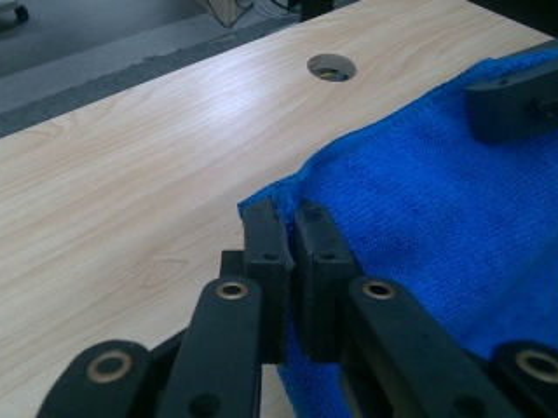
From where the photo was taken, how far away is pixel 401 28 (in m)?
0.44

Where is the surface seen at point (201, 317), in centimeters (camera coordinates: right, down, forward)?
(-1.3, 1.8, 6.2)

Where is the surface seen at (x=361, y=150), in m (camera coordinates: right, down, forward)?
(0.025, -0.018, 0.120)

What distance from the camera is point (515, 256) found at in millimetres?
146

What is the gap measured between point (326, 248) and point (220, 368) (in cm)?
3.8

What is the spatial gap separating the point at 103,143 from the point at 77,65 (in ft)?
4.14

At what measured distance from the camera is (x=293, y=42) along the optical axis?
0.41m

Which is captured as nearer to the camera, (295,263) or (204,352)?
(204,352)

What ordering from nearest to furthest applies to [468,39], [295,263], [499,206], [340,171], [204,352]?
[204,352] → [295,263] → [340,171] → [499,206] → [468,39]

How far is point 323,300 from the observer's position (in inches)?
3.04

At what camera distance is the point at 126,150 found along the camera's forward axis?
292mm

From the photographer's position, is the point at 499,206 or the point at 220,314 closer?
the point at 220,314

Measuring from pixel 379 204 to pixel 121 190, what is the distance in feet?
0.69

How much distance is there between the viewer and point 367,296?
6.7 centimetres

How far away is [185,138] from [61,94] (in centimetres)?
115.2

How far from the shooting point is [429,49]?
1.379ft

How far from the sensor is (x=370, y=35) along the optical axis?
42.9 cm
